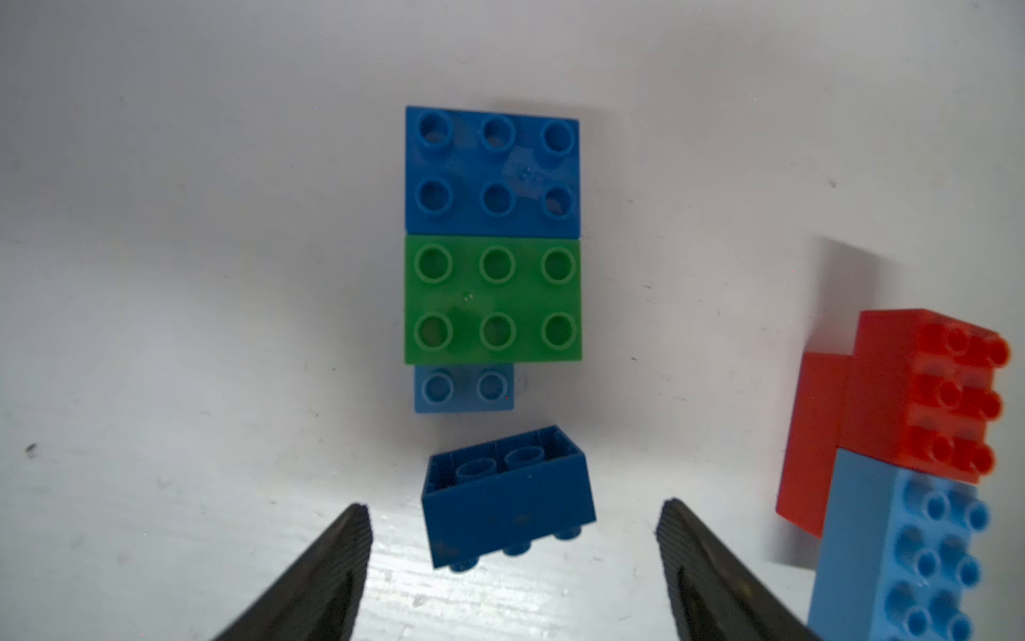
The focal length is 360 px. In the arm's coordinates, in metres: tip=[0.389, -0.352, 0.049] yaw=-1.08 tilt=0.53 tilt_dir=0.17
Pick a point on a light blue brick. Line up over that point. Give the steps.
Light blue brick: pixel (898, 568)
Where the gripper would land: (510, 517)
Offset right in the image ≈ 0.119 m
Offset up in the image ≈ -0.022 m
Image right, in the arm's axes = (cos(yaw), sin(yaw)) = (cos(-1.08), sin(-1.08)) = (0.471, -0.882)
Image up, in the arm's axes = (-sin(yaw), cos(yaw)) = (0.882, 0.471)
Move = offset right × image right + offset up × image up = 0.119 × (0.471, -0.882) + (-0.022) × (0.882, 0.471) = (0.037, -0.115) m
Goal = tip + move = (0.389, -0.352) + (0.037, -0.115) = (0.426, -0.467) m
Distance to move = √(0.037² + (-0.115)²) = 0.121 m
Lined up to begin with (within 0.02 m)? 0.121 ≥ 0.02, so no
